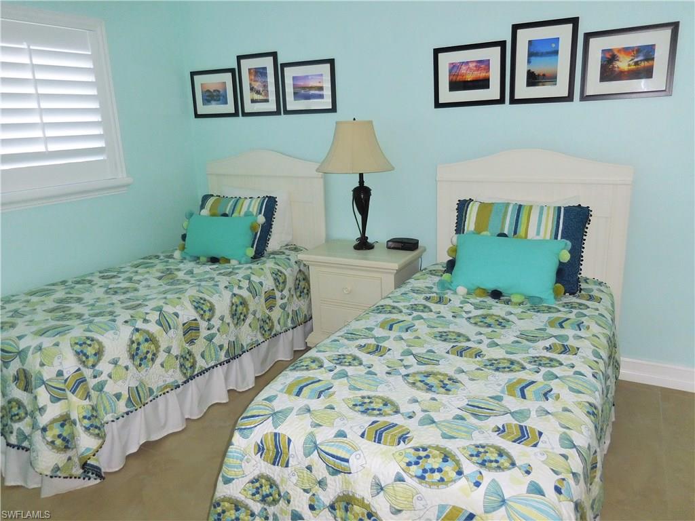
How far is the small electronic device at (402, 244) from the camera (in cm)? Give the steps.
Opposite edges: (386, 242), (419, 245)
Actual size ≈ 20.7 cm
Size in the image = √((419 - 386)² + (245 - 242)²) = 33 px
Focal length ≈ 500 px
Distance from the camera = focal length · actual size / size in the image = 500 · 20.7 / 33 = 313.6 cm
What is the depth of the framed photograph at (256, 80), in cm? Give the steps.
Opposite edges: (256, 53), (261, 116)
Actual size ≈ 42.9 cm
Size in the image = √((261 - 256)² + (116 - 53)²) = 63 px
Distance from the camera = focal length · actual size / size in the image = 500 · 42.9 / 63 = 340.5 cm
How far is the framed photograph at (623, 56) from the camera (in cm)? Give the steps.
Opposite edges: (582, 61), (675, 61)
Actual size ≈ 45.8 cm
Size in the image = 675 - 582 = 93 px
Distance from the camera = focal length · actual size / size in the image = 500 · 45.8 / 93 = 246.2 cm
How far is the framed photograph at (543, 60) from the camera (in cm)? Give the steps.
Opposite edges: (545, 20), (544, 103)
Actual size ≈ 43.3 cm
Size in the image = √((545 - 544)² + (103 - 20)²) = 83 px
Distance from the camera = focal length · actual size / size in the image = 500 · 43.3 / 83 = 260.8 cm
